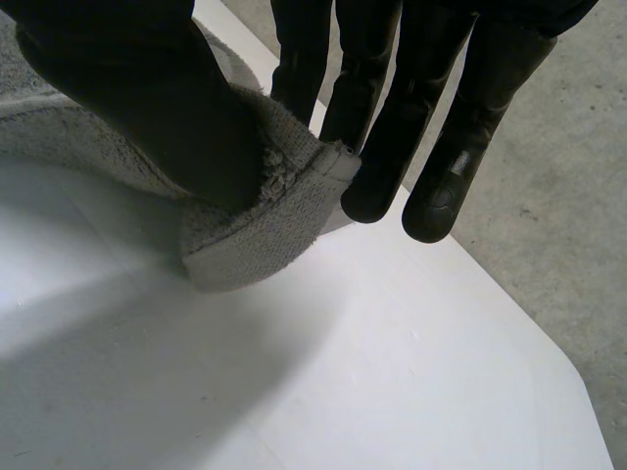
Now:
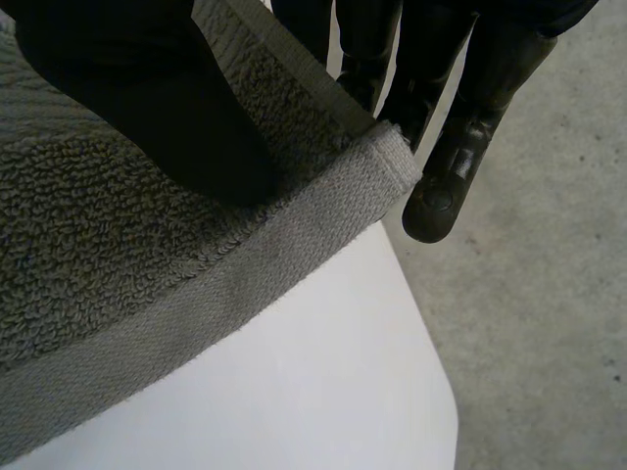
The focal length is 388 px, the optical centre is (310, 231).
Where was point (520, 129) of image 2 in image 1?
[528, 105]
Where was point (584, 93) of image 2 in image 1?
[570, 57]
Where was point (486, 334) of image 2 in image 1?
[573, 288]
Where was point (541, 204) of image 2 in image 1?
[573, 158]
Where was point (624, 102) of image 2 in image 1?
[608, 51]
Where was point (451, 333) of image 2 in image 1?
[540, 299]
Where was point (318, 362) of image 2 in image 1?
[438, 336]
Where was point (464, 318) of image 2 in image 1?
[547, 281]
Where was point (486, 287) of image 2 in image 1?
[555, 246]
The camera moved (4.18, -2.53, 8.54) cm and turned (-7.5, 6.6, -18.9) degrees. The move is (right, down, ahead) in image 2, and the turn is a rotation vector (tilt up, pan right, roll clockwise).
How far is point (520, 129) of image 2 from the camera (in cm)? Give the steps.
In image 1: (528, 105)
Lens distortion: small
Without the rotation = (528, 105) rotated by (7.5, -6.6, 18.9) degrees = (516, 127)
Disparity in x = 516 - 520 = -4 px, too small to triangulate
Depth ≈ 48.6 cm
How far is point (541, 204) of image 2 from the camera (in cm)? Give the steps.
In image 1: (573, 158)
Lens distortion: small
Without the rotation = (573, 158) rotated by (7.5, -6.6, 18.9) degrees = (533, 191)
Disparity in y = 191 - 204 = -13 px
Pixels from centre = 191 - 231 = -40 px
Depth = (focal length × move down - pixels from centre × move ahead) / disparity = (388 × (-2.53) - (-40) × 8.54) / (-13) = (-981.64 - (-341.6)) / (-13) = -640.04 / (-13) = 49.2 cm
